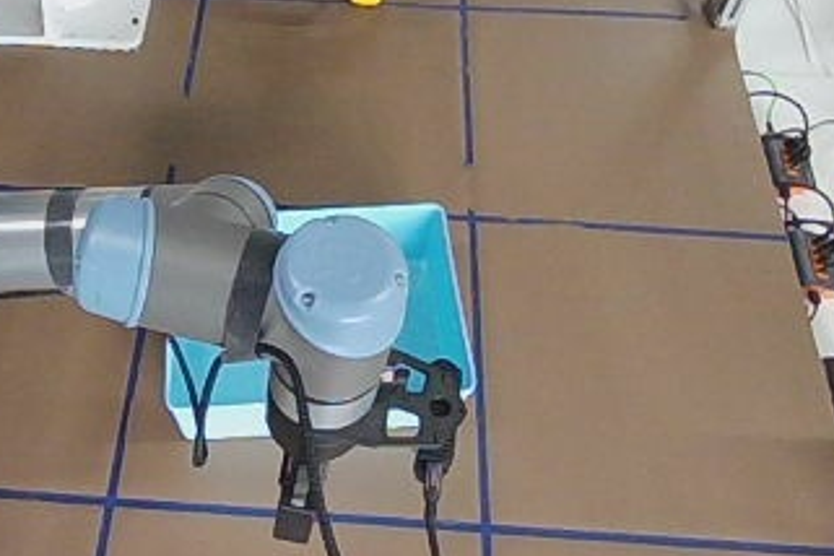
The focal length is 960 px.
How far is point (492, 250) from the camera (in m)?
1.210
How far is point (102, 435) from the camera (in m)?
1.065
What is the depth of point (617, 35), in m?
1.437
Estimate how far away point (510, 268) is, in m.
1.195
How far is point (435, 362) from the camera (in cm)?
67.1
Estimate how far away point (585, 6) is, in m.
1.467
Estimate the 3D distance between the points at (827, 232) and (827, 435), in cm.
33.6
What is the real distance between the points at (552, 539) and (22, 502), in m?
0.561
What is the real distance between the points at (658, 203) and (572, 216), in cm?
12.0
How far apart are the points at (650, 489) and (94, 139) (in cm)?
82.1
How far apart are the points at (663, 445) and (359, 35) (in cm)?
71.6
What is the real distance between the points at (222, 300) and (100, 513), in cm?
56.0
